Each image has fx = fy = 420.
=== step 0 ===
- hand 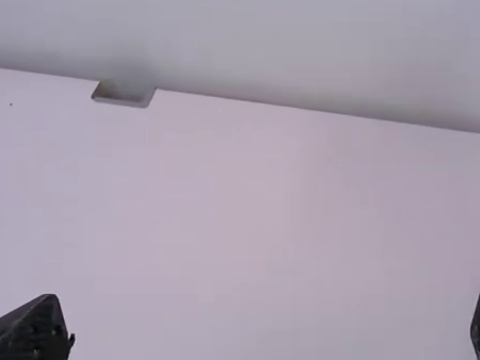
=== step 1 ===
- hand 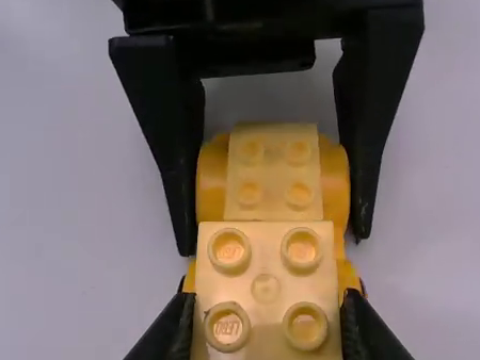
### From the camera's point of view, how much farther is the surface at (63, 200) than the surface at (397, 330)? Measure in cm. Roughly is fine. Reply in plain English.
From the viewpoint, the surface at (63, 200) is farther than the surface at (397, 330) by approximately 3 centimeters.

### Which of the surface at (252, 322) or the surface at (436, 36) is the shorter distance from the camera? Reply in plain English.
Between the surface at (252, 322) and the surface at (436, 36), the one closer to the camera is the surface at (252, 322).

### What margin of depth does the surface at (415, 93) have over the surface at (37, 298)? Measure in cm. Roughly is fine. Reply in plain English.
The depth gap between the surface at (37, 298) and the farther surface at (415, 93) is 4 centimeters.

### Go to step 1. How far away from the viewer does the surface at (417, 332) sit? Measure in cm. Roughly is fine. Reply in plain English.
The surface at (417, 332) has a depth from the camera of 15 centimeters.

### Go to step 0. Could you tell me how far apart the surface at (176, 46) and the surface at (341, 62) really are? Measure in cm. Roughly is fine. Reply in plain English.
The direct distance between the surface at (176, 46) and the surface at (341, 62) works out to 17 centimeters.

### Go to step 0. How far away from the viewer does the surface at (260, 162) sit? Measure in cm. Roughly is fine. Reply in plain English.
The range from the camera to the surface at (260, 162) is 40 centimeters.

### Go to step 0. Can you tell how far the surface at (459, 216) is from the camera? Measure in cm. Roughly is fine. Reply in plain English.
The range from the camera to the surface at (459, 216) is 36 centimeters.

